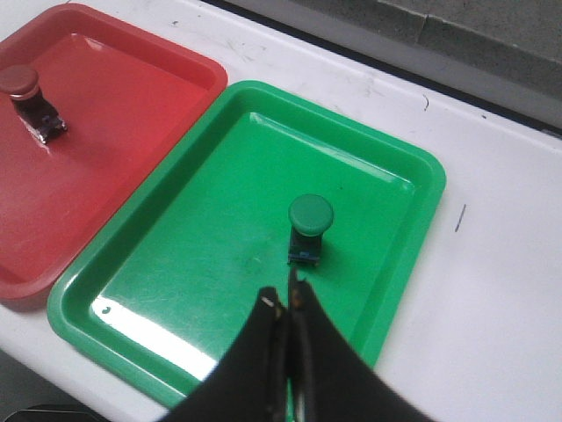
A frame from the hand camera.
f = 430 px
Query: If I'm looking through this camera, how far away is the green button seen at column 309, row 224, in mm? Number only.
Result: 350
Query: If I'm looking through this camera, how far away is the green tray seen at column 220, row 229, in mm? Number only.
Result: 425
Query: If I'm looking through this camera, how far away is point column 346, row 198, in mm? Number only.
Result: 455
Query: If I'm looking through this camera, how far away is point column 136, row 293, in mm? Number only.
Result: 385
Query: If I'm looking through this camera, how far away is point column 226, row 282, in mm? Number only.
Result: 397
